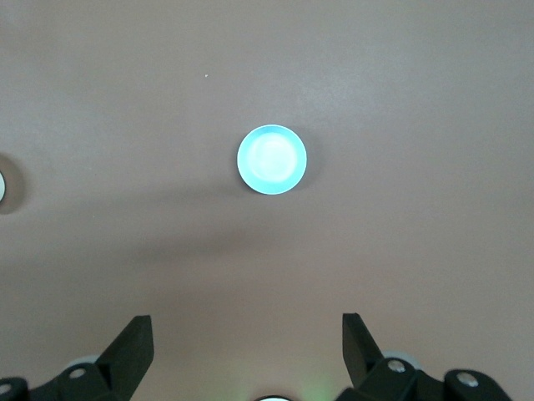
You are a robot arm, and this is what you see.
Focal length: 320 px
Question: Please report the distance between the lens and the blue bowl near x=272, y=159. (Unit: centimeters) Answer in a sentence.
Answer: Looking through the camera, the blue bowl near x=272, y=159 is about 59.4 cm away.

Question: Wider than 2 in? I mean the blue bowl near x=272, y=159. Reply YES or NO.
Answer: YES.

